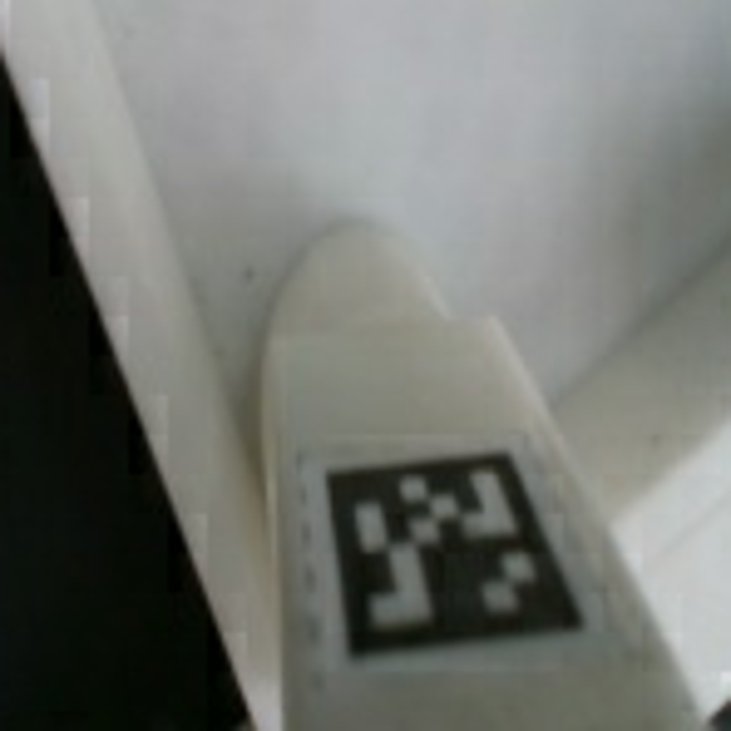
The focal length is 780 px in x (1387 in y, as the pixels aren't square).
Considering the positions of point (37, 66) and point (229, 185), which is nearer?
point (37, 66)

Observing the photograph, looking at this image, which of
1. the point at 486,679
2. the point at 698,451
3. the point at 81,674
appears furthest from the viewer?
the point at 81,674

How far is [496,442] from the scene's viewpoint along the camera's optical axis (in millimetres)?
84

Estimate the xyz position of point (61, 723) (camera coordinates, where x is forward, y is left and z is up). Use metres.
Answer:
(0.140, 0.056, -0.037)

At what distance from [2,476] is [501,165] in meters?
0.09

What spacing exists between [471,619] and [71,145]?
60mm

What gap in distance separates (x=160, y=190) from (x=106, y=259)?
0.083 feet

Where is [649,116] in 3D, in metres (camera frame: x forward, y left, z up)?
(0.134, -0.048, 0.024)

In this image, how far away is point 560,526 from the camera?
0.244 ft

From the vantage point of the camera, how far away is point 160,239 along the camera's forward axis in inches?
4.57

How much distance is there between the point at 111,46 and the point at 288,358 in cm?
4.4

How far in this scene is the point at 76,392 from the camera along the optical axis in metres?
0.13

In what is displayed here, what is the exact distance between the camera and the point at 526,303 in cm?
13.7

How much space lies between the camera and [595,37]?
130 mm

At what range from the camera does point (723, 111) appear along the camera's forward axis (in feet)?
0.45

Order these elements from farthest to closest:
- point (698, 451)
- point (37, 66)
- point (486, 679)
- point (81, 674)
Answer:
point (81, 674), point (698, 451), point (37, 66), point (486, 679)

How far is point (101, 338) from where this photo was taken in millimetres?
127

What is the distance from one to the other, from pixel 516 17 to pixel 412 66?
17 mm

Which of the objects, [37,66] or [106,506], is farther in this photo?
[106,506]

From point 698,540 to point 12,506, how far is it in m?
0.11

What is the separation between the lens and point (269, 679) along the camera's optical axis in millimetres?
113

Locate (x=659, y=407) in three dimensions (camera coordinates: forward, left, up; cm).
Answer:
(12.6, -4.7, -0.4)

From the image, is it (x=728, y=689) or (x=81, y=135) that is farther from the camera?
(x=728, y=689)
